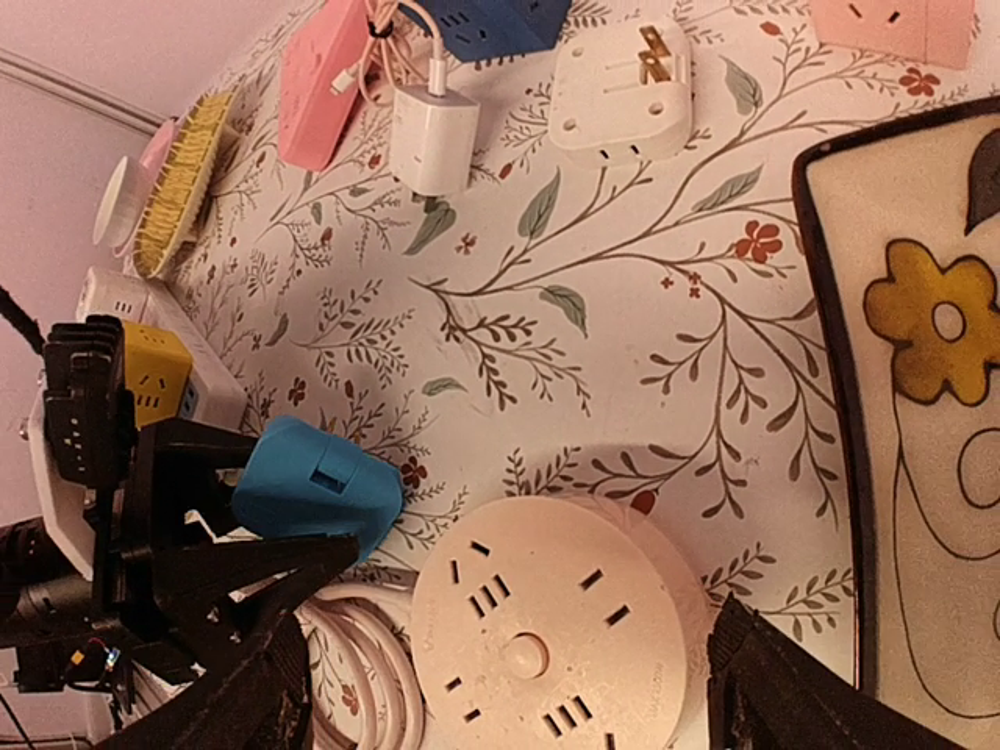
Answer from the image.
> If the picture were mirrored horizontally, on which side of the plug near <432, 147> would the white adapter near <622, 97> show up, right or left?
left
> If I tell someone standing where the camera is to look right of the blue square adapter near <480, 30> to find the small pink adapter near <328, 46>, is that correct advice?
no
> If every pixel's x is replaced by the image width minus x, which side of the plug does the white adapter near <622, 97> land on, right or left?
left
> To keep a tool well away from the blue square adapter near <480, 30>, on which side of the small pink adapter near <328, 46> should it wait, right or left in the image?
left
